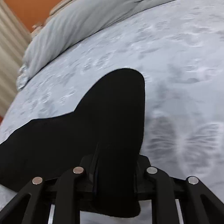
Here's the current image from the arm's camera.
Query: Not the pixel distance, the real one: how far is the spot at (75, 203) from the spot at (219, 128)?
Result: 0.178 m
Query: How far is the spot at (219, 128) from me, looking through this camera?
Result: 0.137 m
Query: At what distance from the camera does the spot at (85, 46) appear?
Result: 0.657 m
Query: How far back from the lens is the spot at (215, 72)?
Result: 0.185 m
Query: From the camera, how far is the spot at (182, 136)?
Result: 0.162 m
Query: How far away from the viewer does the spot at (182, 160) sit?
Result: 0.144 m
